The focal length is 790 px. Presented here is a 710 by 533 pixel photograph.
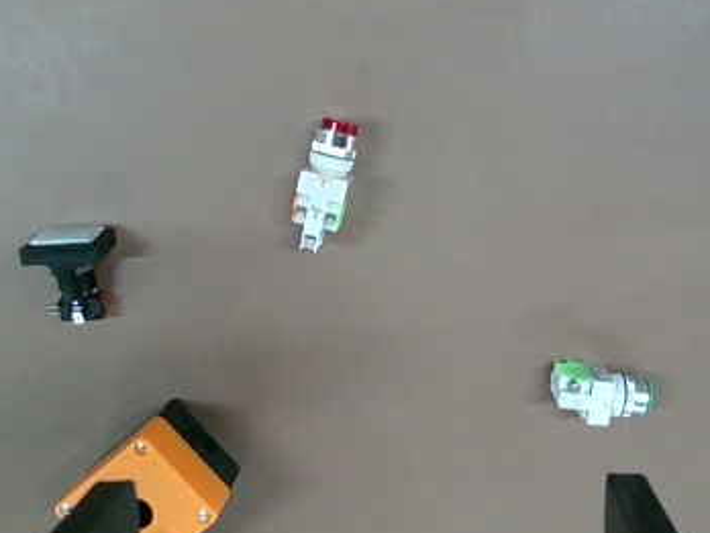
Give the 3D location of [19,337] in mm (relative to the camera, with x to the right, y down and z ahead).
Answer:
(-227, 47, 566)

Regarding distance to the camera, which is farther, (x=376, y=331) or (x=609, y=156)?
(x=376, y=331)

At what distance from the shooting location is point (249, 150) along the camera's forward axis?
52.0 centimetres

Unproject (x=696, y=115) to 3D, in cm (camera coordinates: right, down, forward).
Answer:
(22.1, -9.7, 48.7)

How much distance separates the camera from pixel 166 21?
0.504 meters

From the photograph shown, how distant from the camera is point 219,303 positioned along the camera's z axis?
548 millimetres

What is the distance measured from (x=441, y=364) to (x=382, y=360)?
0.133 feet

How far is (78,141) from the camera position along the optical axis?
52.8 centimetres

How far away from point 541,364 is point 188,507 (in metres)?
0.244

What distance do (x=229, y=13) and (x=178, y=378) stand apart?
0.249m

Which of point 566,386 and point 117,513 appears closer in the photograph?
point 117,513

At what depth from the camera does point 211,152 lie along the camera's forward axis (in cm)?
52.2

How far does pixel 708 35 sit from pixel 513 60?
0.126m

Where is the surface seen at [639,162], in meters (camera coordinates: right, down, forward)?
(0.186, -0.068, 0.498)

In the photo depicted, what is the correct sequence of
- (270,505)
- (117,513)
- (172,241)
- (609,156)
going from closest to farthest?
(117,513) < (609,156) < (172,241) < (270,505)

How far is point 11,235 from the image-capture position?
54.9 centimetres

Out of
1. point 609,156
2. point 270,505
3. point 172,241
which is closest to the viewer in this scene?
point 609,156

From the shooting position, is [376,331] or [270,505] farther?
[270,505]

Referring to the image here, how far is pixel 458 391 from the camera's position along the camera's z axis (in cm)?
54.8

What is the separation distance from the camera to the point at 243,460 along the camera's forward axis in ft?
1.886

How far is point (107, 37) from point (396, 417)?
31.6 centimetres

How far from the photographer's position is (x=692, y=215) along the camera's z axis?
0.503m

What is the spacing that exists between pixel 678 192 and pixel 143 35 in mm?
361
